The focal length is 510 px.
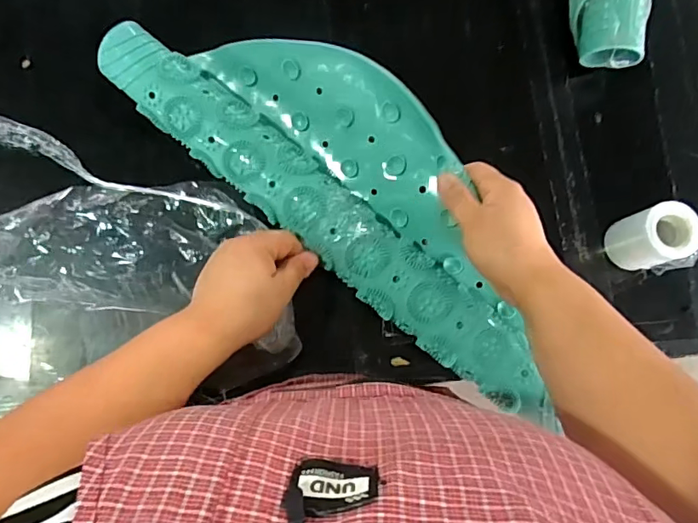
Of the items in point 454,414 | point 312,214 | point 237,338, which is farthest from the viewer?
point 312,214

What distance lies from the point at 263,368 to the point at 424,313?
15.5 centimetres

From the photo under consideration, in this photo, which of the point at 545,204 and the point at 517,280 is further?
the point at 545,204

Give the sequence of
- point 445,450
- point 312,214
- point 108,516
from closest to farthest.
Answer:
point 108,516
point 445,450
point 312,214

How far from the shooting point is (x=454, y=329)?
0.446m

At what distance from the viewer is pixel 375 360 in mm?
493

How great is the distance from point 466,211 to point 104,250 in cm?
32.9

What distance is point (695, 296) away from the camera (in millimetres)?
547

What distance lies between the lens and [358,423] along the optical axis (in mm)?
264

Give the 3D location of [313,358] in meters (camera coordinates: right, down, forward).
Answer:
(-0.034, 0.092, 0.480)

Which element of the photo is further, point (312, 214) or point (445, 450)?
point (312, 214)

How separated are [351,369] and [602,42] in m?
0.415

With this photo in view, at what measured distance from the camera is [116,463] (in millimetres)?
210

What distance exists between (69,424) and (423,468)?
225mm

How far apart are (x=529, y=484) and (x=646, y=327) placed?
416 mm

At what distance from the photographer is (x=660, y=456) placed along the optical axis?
0.317 meters

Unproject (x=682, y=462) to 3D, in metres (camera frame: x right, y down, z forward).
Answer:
(0.202, 0.122, 0.310)

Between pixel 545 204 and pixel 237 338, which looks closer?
pixel 237 338

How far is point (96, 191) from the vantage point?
492 mm

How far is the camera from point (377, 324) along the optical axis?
501 mm

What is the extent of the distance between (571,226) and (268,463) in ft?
1.440

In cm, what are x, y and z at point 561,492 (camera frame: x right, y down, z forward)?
(9.1, 10.0, 21.8)

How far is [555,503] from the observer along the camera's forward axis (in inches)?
8.23
